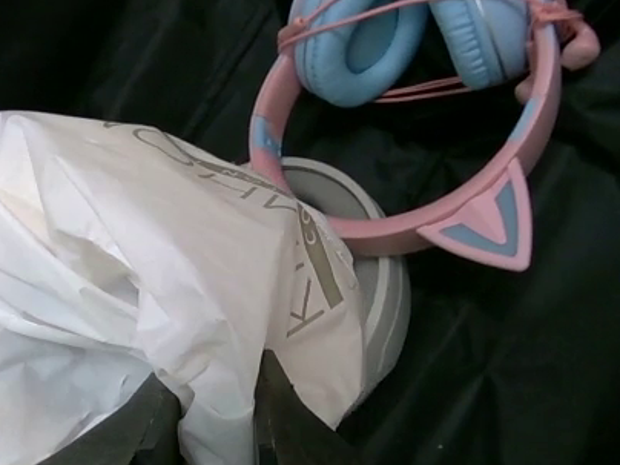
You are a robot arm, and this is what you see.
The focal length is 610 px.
Where along the depth axis is the crinkled white plastic bag at pixel <88, 267>, counting from the camera, in cm? Answer in a sentence. Answer: The camera is 13.2 centimetres from the crinkled white plastic bag at pixel <88, 267>.
Tell me if point <600, 450> is farther away than point <390, 395>. Answer: No
How far back from the lens is point <0, 152>, in cm? Tell me briefly. Answer: Around 14.3 centimetres.
